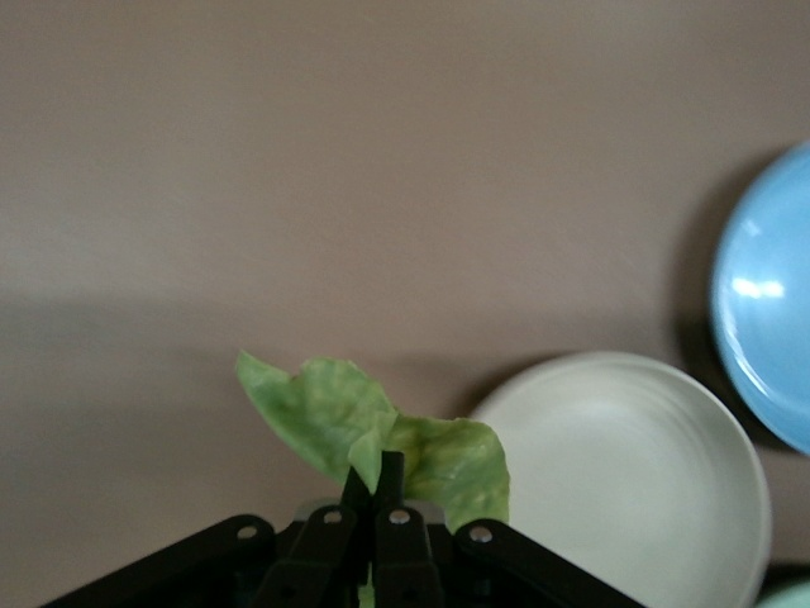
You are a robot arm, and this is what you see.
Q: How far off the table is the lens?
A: It's 0.289 m up.
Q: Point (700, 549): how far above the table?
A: It's 0.016 m up.
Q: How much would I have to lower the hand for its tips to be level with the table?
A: The drop is 0.126 m.
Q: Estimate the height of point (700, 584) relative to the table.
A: It's 0.019 m up.
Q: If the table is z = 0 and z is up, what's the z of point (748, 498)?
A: It's 0.024 m up.
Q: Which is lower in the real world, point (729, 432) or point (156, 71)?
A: It's point (156, 71).
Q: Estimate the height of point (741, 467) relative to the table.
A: Its height is 0.026 m.
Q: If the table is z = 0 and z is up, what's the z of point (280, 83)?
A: Its height is 0.000 m.
